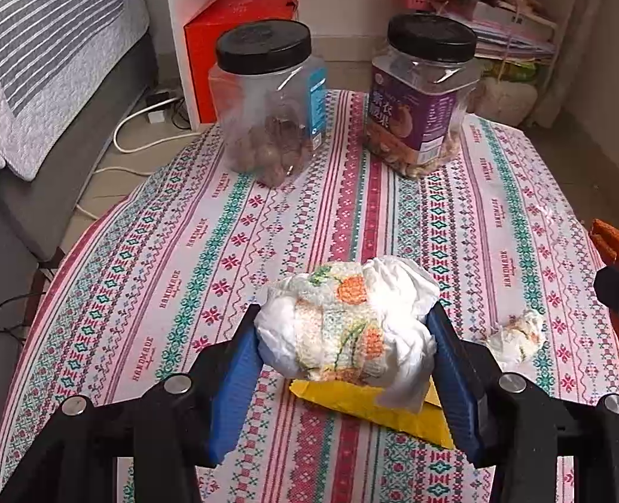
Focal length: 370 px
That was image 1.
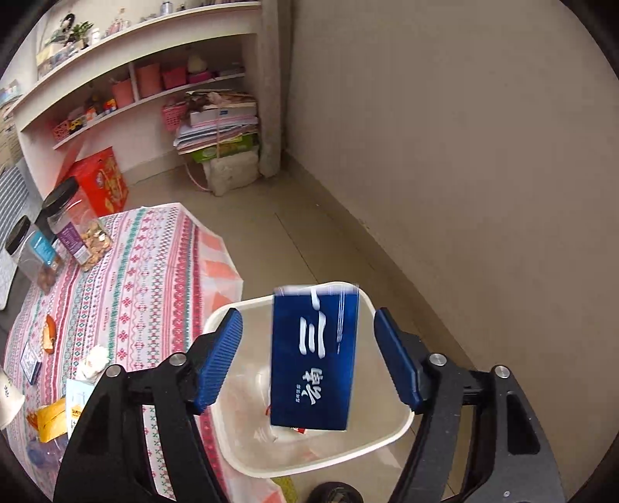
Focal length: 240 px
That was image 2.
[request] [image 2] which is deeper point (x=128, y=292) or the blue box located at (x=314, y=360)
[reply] point (x=128, y=292)
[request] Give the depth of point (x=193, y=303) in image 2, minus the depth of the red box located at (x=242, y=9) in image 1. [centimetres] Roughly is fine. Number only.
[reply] -48
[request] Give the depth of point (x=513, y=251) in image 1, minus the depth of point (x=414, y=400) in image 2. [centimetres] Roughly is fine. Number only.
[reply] 27
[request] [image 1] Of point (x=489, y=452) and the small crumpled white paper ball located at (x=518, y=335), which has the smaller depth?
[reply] point (x=489, y=452)
